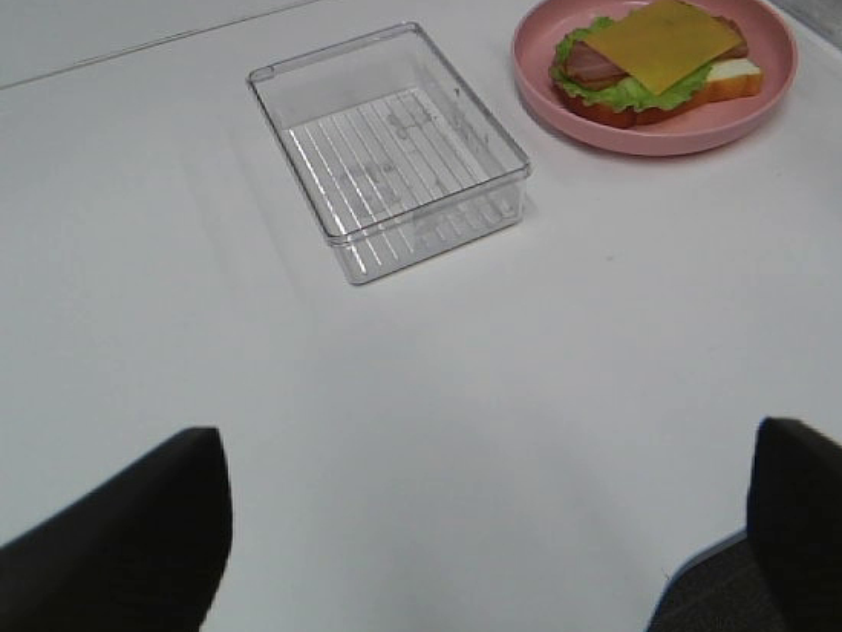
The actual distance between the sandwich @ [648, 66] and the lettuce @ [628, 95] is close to 1 in.
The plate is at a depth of 21 in.
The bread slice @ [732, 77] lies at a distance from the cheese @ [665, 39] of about 2 in.
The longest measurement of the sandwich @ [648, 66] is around 6 in.
